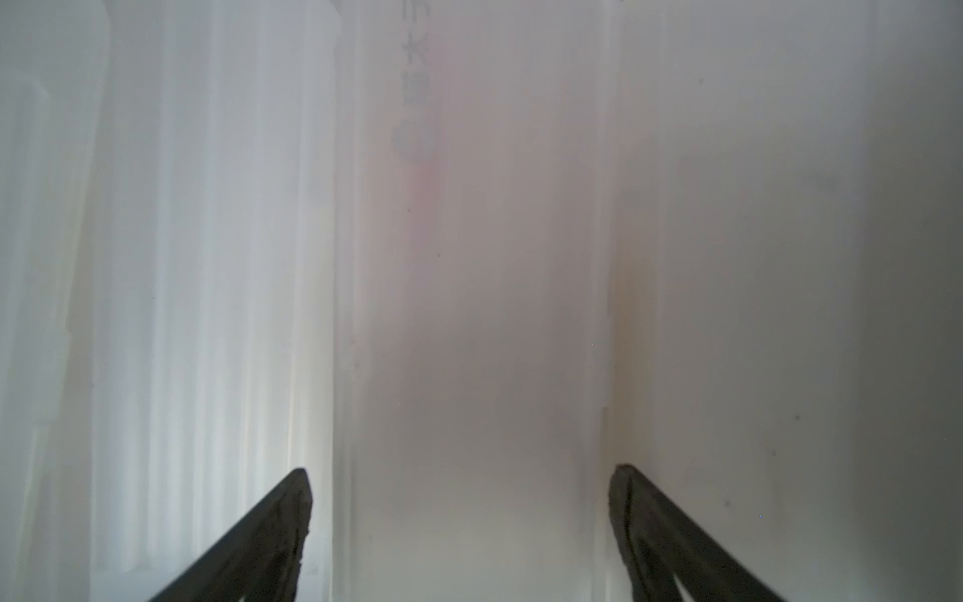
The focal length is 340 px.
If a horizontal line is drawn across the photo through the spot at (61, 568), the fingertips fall above it.
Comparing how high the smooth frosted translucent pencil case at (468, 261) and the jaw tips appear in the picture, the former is higher.
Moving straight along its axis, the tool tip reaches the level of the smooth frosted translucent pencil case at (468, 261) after 0.035 metres.
